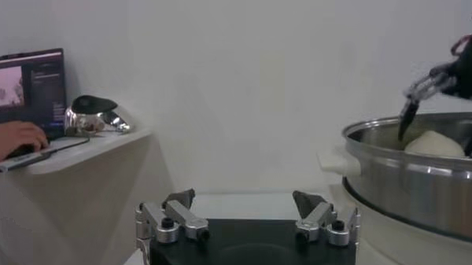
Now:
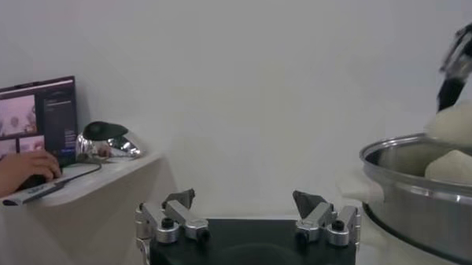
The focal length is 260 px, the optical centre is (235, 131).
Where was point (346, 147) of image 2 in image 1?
[334, 129]
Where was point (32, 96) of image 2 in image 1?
[19, 67]
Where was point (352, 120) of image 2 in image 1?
[341, 102]
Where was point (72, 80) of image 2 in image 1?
[61, 52]
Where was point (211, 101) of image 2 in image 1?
[202, 78]
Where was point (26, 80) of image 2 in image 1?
[12, 51]
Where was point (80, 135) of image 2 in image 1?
[69, 109]
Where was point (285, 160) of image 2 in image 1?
[274, 140]
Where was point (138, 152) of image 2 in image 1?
[128, 127]
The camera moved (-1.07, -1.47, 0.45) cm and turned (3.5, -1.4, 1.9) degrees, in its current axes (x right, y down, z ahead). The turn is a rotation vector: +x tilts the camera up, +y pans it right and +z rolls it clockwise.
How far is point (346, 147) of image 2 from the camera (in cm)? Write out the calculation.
Match in image 1: (334, 129)
Lens distortion: small
Without the rotation = (334, 129) rotated by (-3.5, 1.4, -1.9) degrees = (342, 142)
Shift in y = 142 − 147 = -5 px, too small to triangulate
Depth ≈ 65.9 cm
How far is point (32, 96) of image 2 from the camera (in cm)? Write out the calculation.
Match in image 1: (19, 67)
Lens distortion: small
Without the rotation = (19, 67) rotated by (-3.5, 1.4, -1.9) degrees = (30, 92)
Shift in y = 92 − 96 = -4 px, too small to triangulate
Depth ≈ 82.1 cm
